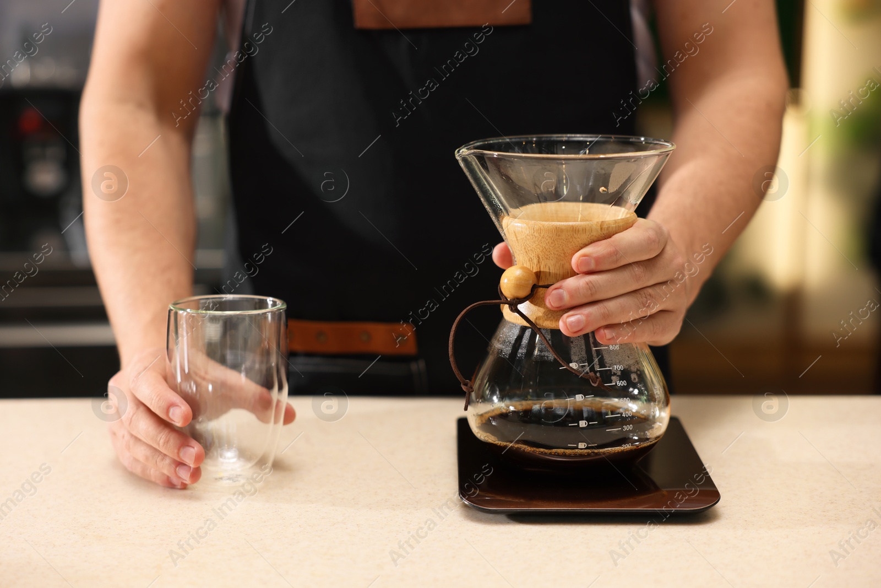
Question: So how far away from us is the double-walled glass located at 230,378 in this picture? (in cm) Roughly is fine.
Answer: Approximately 73 cm

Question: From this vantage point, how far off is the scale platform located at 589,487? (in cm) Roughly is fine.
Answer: Approximately 71 cm

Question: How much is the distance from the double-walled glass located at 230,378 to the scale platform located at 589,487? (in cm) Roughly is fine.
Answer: Approximately 24 cm

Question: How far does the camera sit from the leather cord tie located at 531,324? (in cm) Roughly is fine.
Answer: Approximately 71 cm

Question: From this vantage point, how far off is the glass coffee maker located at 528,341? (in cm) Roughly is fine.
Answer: Approximately 72 cm

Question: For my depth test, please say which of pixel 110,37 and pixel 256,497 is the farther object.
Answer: Pixel 110,37

